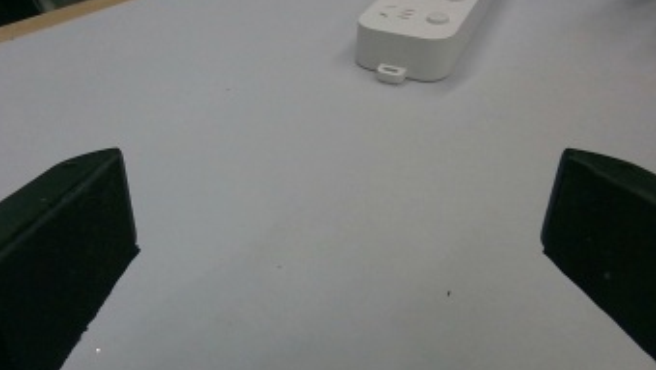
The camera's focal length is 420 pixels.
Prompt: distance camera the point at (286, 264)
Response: 0.187 m.

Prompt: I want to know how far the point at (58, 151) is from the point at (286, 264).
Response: 0.169 m.

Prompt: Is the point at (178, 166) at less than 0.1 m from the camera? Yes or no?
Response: No.

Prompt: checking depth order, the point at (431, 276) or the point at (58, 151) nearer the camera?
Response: The point at (431, 276).

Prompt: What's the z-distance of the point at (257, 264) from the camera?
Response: 0.187 m.

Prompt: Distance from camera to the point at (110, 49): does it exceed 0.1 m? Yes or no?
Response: Yes.

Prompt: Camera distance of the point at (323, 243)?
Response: 0.194 m.

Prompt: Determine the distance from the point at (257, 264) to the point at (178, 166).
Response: 0.087 m.

